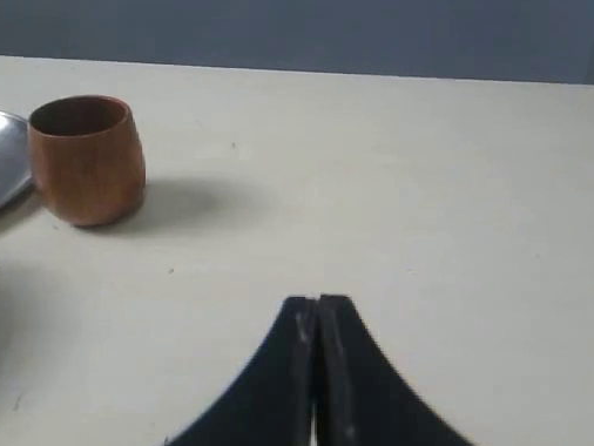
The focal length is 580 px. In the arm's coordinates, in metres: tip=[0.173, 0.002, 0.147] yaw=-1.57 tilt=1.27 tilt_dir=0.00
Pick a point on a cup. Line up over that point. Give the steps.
Cup: pixel (85, 160)
Going straight down, the gripper lands: below the picture
Offset right in the picture ≈ -0.150 m
Offset up in the picture ≈ 0.236 m
Picture right, in the arm's axes = (cos(yaw), sin(yaw)) = (cos(-1.57), sin(-1.57)) = (0.001, -1.000)
Picture up, in the arm's axes = (-sin(yaw), cos(yaw)) = (1.000, 0.001)
Move = offset right · picture right + offset up · picture up = -0.150 · (0.001, -1.000) + 0.236 · (1.000, 0.001) = (0.236, 0.150) m
Target = tip + move = (0.173, 0.002) + (0.236, 0.150) = (0.409, 0.152) m
Distance to move = √(0.236² + 0.150²) = 0.280 m
Already lined up (within 0.02 m)? 0.280 ≥ 0.02, so no
